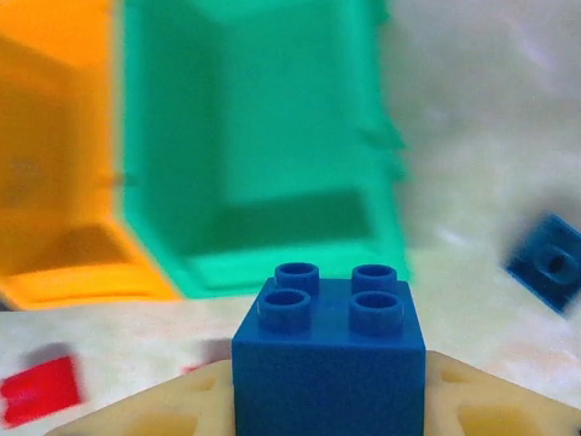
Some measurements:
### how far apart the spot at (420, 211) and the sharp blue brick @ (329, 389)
17.9cm

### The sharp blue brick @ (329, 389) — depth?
7.3cm

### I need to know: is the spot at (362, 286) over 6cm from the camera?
Yes

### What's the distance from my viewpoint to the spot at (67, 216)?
32.5cm

